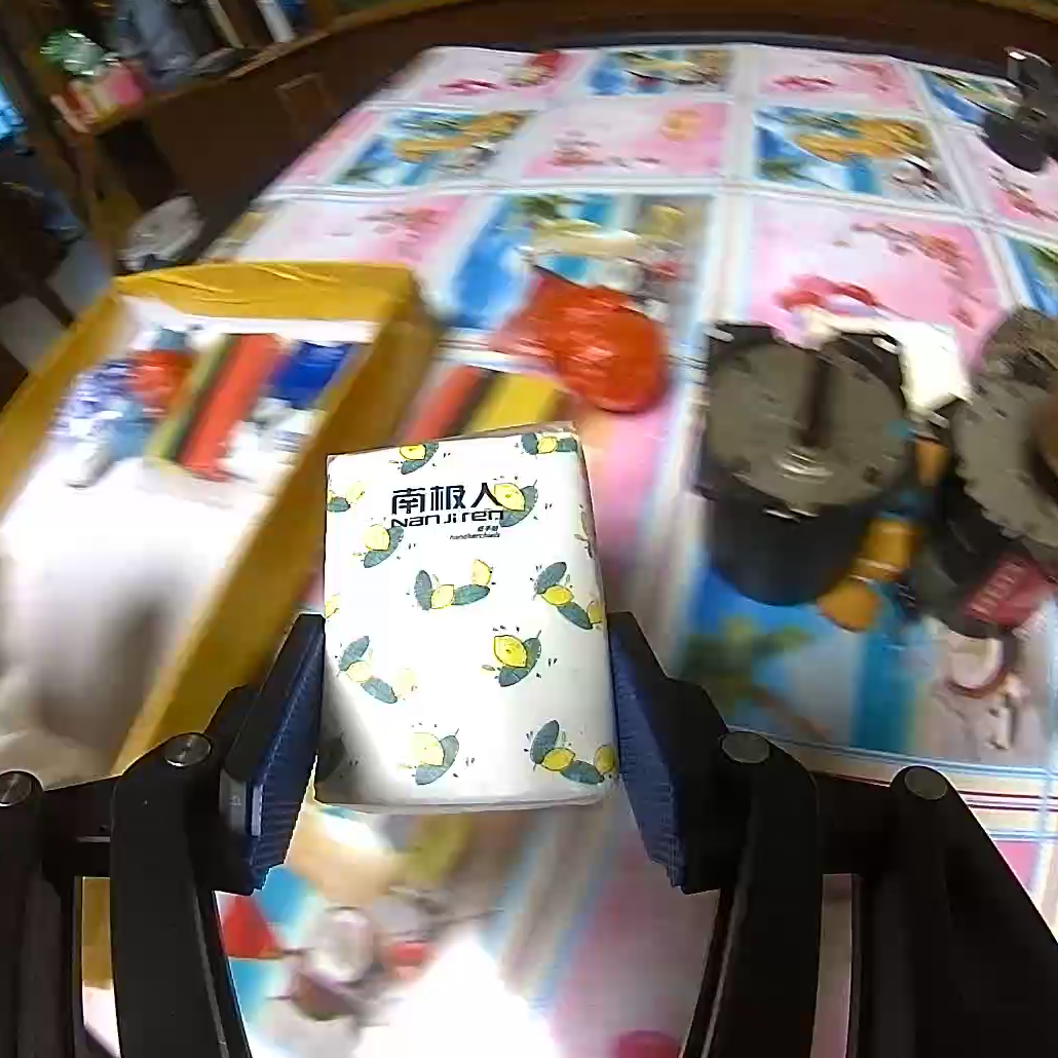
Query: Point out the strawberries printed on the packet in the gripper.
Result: The packet is printed with yellow lemons and leaves, not strawberries.
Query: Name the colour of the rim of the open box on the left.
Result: yellow
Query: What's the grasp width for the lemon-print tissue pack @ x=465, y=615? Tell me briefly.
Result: The span of the lemon-print tissue pack @ x=465, y=615 from edge to edge is 5.0cm.
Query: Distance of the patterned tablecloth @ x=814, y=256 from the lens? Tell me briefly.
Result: From where the picture was taken, the patterned tablecloth @ x=814, y=256 is about 25.5cm away.
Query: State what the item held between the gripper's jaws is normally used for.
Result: wiping hands or face
